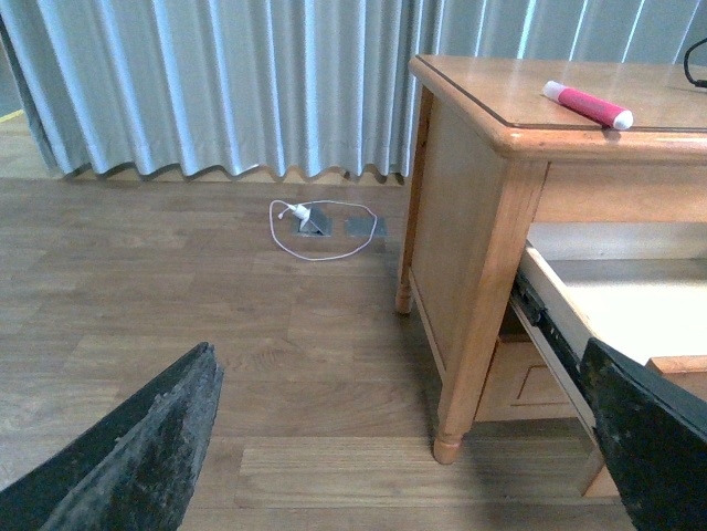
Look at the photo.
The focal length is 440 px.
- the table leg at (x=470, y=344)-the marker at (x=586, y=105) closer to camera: The marker.
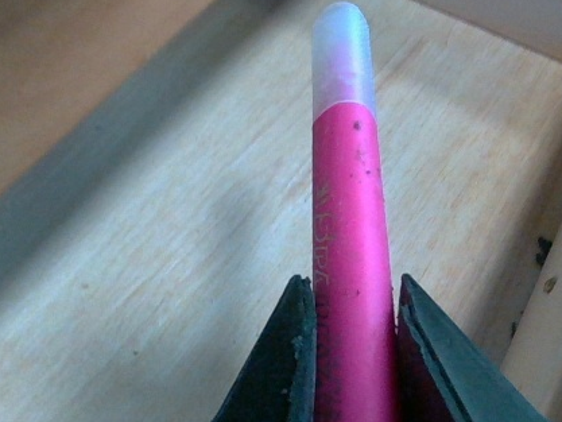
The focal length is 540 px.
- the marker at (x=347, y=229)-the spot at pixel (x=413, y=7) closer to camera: The marker at (x=347, y=229).
